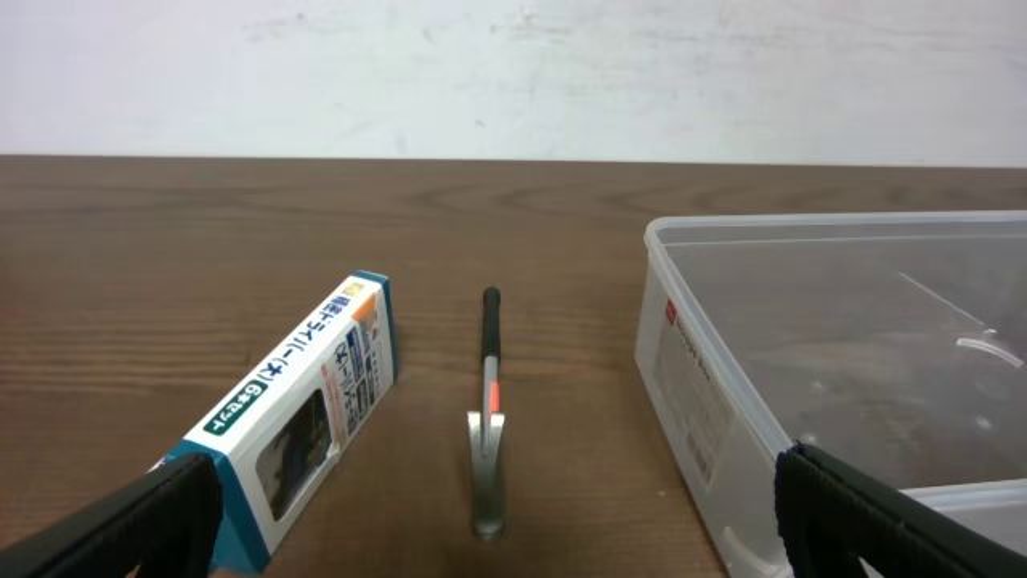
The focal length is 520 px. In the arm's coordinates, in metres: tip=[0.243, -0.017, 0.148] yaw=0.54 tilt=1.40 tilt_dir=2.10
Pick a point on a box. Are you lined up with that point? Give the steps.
Box: at (276, 432)
Spot straight below the gripper: below the picture
Error right in the picture ≈ -0.093 m
Error up in the picture ≈ 0.082 m
Picture right, in the arm's axes = (cos(yaw), sin(yaw)) = (cos(0.54), sin(0.54)) = (0.858, 0.514)
Picture up, in the arm's axes = (-sin(yaw), cos(yaw)) = (-0.514, 0.858)
Move = error right × picture right + error up × picture up = -0.093 × (0.858, 0.514) + 0.082 × (-0.514, 0.858) = (-0.122, 0.023) m
New position = tip + move = (0.243, -0.017) + (-0.122, 0.023) = (0.121, 0.006) m
Distance to move = √((-0.122)² + 0.023²) = 0.124 m
Lined up (within 0.02 m)? 0.124 ≥ 0.02, so no
